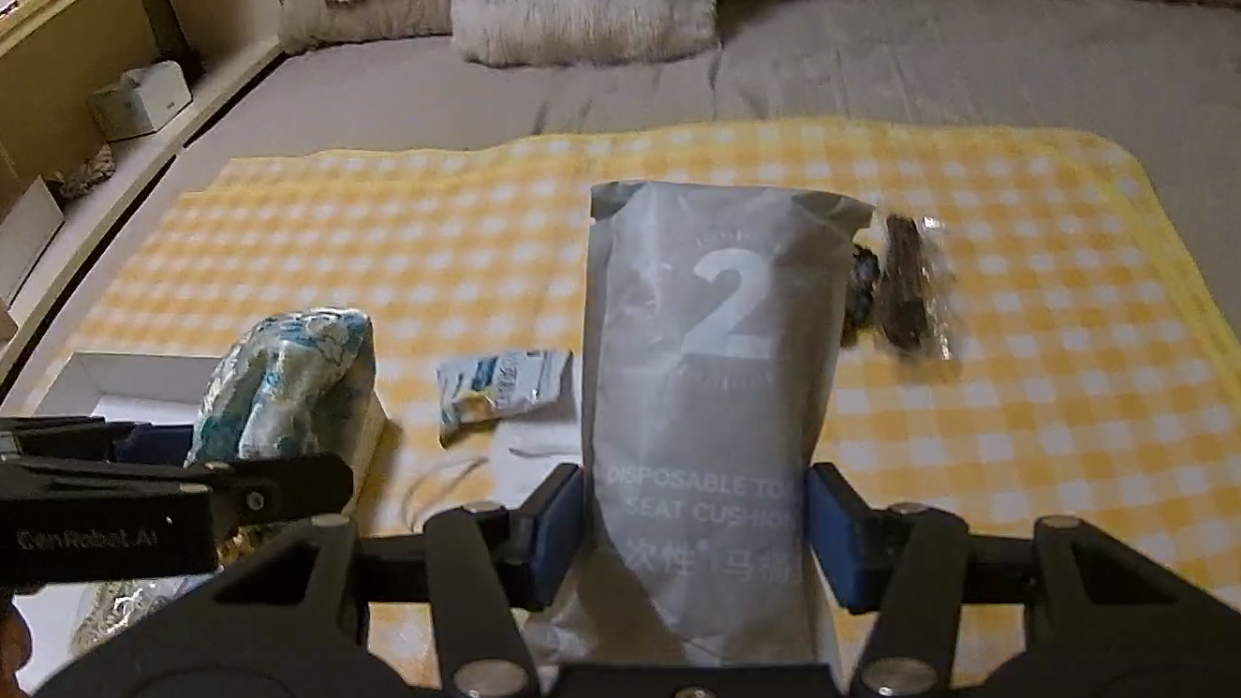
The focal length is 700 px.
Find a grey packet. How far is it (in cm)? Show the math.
Location: (714, 291)
Edges: (582, 412), (816, 442)
Size in pixels = sqrt((816 - 582)^2 + (442 - 412)^2) = 236 px
Actual size: about 4.7 cm
Distance from the camera = focal length * actual size / size in pixels = 700 * 4.7 / 236 = 13.9 cm
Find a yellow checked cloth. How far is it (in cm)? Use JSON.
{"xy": [1104, 397], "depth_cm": 37.0}
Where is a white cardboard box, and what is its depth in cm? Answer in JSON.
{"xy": [152, 389], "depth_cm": 41.9}
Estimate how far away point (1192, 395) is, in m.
0.356
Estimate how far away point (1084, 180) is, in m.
0.519
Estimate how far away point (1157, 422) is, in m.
0.349
